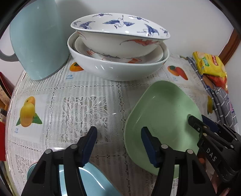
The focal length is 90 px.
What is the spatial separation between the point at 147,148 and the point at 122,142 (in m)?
0.050

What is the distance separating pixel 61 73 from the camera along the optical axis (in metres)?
0.163

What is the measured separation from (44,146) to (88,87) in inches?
5.06

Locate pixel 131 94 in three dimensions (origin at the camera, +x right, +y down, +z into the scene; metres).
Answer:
(0.021, -0.018, 0.159)

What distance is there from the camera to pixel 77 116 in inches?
5.17

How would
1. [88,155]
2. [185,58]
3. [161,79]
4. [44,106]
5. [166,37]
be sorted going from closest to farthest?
[88,155], [166,37], [44,106], [161,79], [185,58]

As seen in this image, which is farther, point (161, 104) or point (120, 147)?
point (161, 104)

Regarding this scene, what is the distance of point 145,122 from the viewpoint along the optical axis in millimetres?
133

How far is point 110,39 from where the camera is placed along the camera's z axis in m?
0.089

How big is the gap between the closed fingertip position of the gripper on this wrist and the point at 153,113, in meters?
0.060

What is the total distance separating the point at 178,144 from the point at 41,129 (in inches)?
9.15

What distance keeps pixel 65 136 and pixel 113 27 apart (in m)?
0.257

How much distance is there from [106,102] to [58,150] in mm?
108

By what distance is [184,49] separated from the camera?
266 millimetres

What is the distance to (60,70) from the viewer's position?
0.168m

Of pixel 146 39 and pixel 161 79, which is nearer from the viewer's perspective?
pixel 146 39

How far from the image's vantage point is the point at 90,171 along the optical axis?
0.079 meters

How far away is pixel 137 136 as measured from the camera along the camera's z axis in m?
0.125

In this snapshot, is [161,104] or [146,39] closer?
[146,39]

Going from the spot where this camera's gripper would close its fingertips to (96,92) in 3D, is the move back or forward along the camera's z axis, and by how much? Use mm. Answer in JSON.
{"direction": "forward", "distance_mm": 22}

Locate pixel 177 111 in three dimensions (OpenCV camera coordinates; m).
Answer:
(0.103, 0.011, 0.140)

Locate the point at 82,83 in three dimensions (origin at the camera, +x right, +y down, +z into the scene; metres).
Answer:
(-0.067, -0.040, 0.158)

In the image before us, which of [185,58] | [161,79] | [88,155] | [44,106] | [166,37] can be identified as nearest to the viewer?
[88,155]

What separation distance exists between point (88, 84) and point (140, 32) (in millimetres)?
176

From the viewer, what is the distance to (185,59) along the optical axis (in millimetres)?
279

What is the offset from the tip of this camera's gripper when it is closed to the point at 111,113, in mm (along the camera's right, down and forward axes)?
(-10, -22, 10)

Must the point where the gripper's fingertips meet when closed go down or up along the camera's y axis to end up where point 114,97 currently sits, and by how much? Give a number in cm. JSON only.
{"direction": "up", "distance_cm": 4.7}
